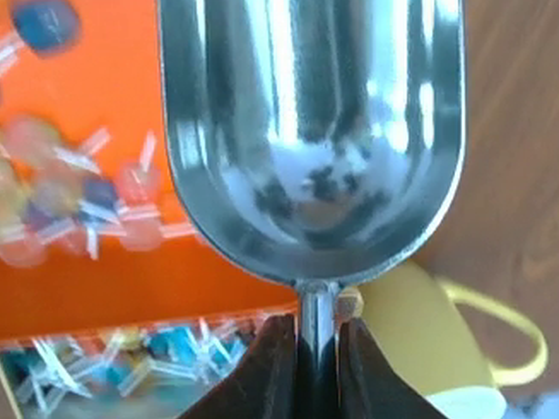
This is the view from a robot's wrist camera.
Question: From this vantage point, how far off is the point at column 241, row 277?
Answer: 35.0 centimeters.

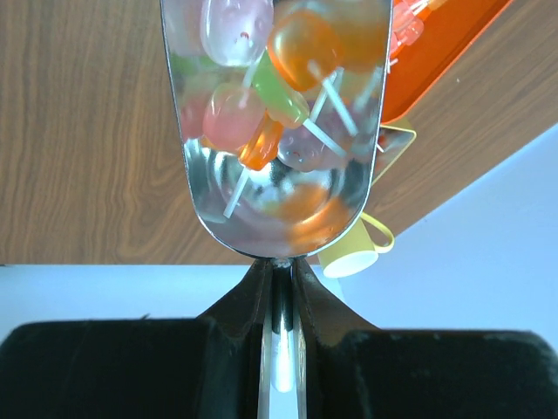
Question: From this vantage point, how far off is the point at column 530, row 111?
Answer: 47.4 centimeters.

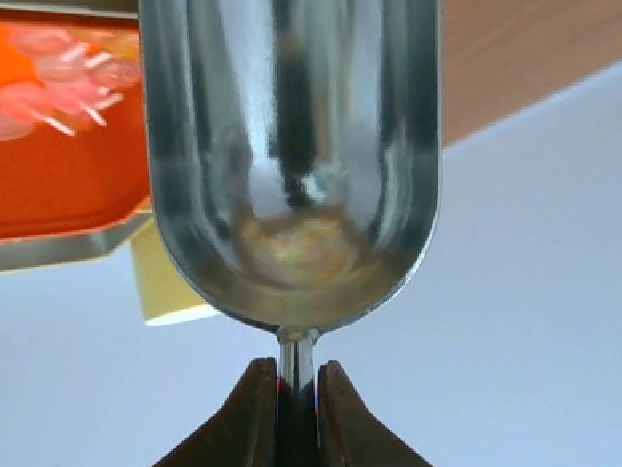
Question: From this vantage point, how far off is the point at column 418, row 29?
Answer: 12.6 centimeters.

